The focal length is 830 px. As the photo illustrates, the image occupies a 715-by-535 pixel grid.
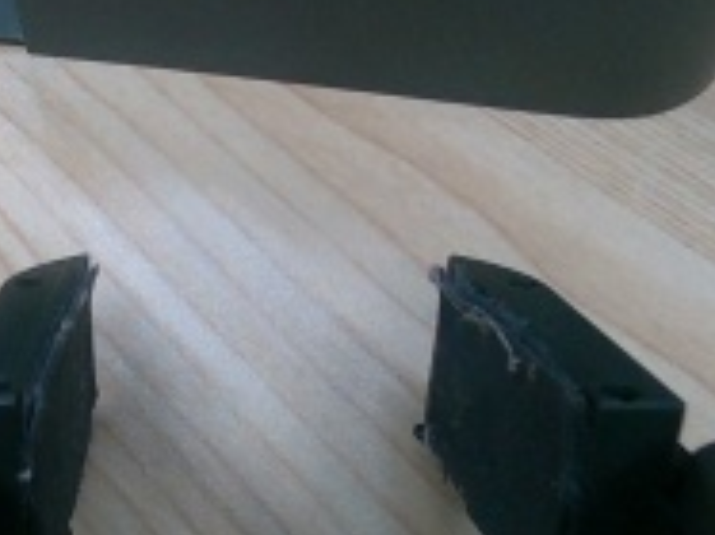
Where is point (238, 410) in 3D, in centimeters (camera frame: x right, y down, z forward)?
(-1.6, 1.9, 10.9)

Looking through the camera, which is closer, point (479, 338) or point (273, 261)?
point (479, 338)

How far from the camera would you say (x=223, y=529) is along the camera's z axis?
10.1cm

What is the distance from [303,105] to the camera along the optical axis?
140 millimetres

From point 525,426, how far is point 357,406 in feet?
0.13

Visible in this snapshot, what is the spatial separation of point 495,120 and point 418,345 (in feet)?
0.15

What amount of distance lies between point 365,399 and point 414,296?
0.059 feet

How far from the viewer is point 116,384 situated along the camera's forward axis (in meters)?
0.11

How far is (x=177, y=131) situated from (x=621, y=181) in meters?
0.07

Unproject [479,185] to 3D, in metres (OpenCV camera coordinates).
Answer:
(0.018, -0.013, 0.135)

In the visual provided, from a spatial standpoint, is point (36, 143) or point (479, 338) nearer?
point (479, 338)

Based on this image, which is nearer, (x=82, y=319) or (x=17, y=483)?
(x=17, y=483)

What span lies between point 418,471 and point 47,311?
0.06 metres

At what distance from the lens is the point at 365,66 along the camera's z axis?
138mm

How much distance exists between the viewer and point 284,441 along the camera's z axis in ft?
0.35

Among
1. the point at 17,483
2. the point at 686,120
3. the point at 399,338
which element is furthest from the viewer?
the point at 686,120

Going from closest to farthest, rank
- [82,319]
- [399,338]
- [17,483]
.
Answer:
[17,483], [82,319], [399,338]

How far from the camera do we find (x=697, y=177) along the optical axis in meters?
0.14

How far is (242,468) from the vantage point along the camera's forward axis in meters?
0.10

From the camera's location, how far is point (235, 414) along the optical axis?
0.357 feet

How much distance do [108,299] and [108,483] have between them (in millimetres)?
27

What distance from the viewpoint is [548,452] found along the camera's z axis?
7.3 cm

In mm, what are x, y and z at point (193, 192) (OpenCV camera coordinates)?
(-25, -12, 127)
